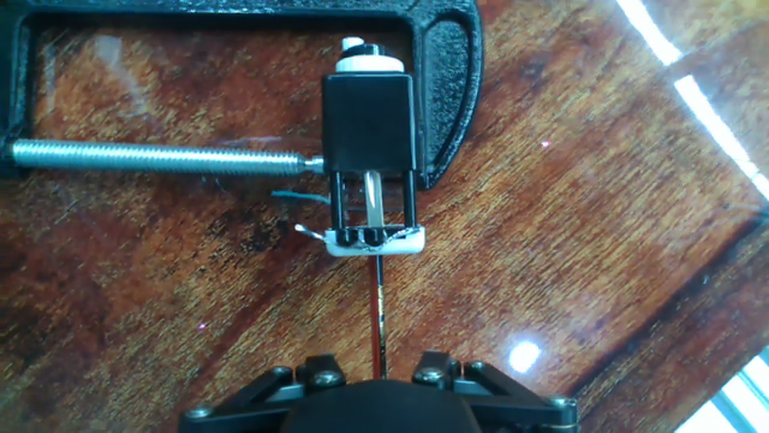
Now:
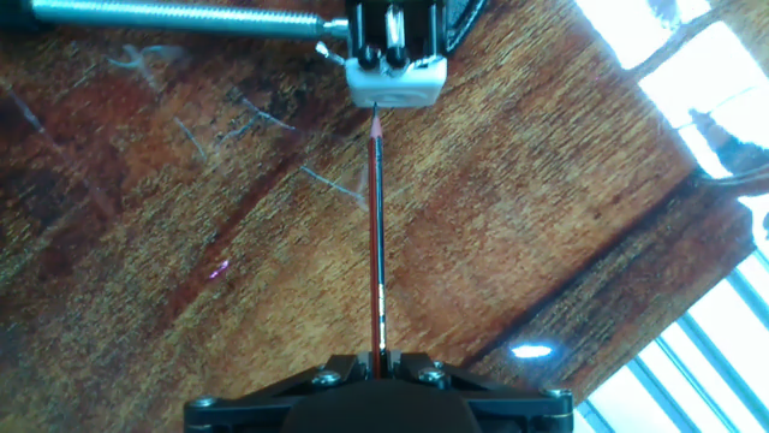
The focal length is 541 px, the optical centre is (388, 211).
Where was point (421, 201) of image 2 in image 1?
[405, 329]
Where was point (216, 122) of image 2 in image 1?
[198, 255]
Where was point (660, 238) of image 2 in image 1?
[643, 362]
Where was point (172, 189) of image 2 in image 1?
[155, 324]
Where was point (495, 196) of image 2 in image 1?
[479, 323]
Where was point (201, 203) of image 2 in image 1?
[183, 338]
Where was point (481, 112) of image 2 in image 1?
[462, 238]
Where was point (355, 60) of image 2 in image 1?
[333, 234]
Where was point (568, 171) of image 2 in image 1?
[551, 296]
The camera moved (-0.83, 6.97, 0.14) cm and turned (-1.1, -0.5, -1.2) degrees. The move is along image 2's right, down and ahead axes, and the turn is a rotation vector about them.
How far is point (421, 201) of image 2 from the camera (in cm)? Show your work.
Match in image 1: (405, 329)
Lens distortion: small
With the camera's turn undone = (405, 329) rotated by (1.1, 0.5, 1.2) degrees = (407, 319)
Parallax in y = 319 − 201 = 118 px
Pixels from centre = 319 − 211 = 108 px
Depth = (focal length × move down − pixels from centre × move ahead) / parallax = (541 × 6.97 − 108 × 0.14) / 118 = (3770.77 − 15.12) / 118 = 3755.65 / 118 = 31.8 cm
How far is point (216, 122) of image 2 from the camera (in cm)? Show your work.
Match in image 1: (198, 255)
Lens distortion: small
With the camera's turn undone = (198, 255) rotated by (1.1, 0.5, 1.2) degrees = (203, 241)
Parallax in y = 241 − 122 = 119 px
Pixels from centre = 241 − 211 = 30 px
Depth = (focal length × move down − pixels from centre × move ahead) / parallax = (541 × 6.97 − 30 × 0.14) / 119 = (3770.77 − 4.2) / 119 = 3766.57 / 119 = 31.7 cm
